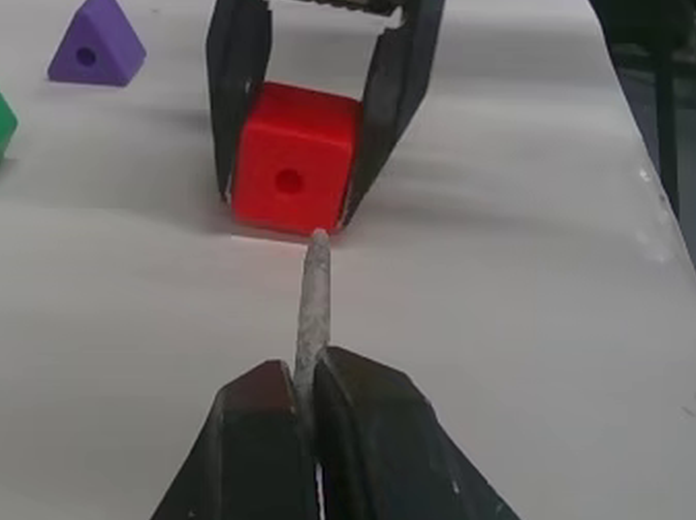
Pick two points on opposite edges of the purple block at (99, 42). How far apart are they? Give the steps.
Physical span ≈ 3.2 cm
Opposite edges: (68, 27), (142, 64)
Span in the image = √((142 - 68)² + (64 - 27)²) = 83 px
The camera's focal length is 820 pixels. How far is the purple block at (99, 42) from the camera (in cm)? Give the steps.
Depth = focal length × physical span / span in the image = 820 × 3.2 / 83 = 31.6 cm
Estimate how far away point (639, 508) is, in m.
0.155
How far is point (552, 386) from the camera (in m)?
0.182
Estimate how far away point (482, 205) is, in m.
0.244
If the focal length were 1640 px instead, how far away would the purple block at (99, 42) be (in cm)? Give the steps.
Depth = focal length × physical span / span in the image = 1640 × 3.2 / 83 = 63.2 cm
